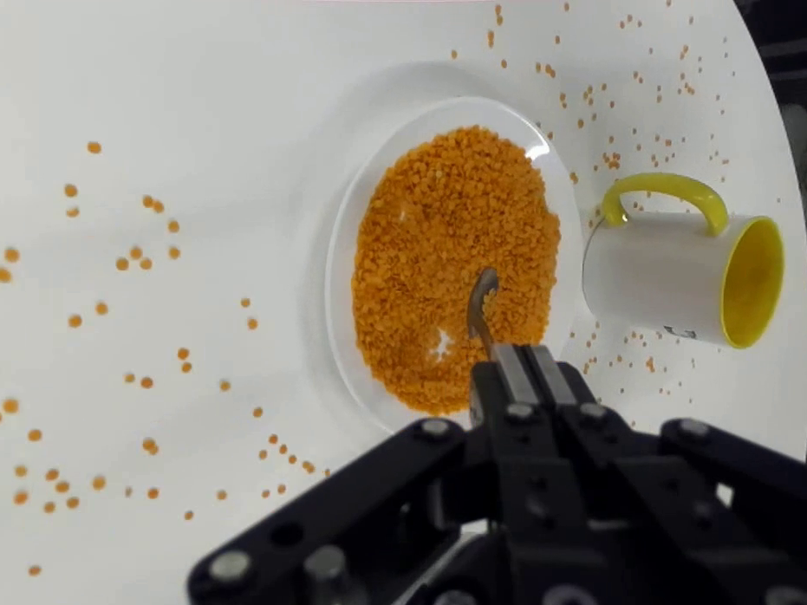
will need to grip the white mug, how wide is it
Somewhere near 4.8 inches.
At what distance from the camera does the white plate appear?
That's 12.0 inches.
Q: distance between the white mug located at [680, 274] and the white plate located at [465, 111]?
Around 6.4 inches, point to point.
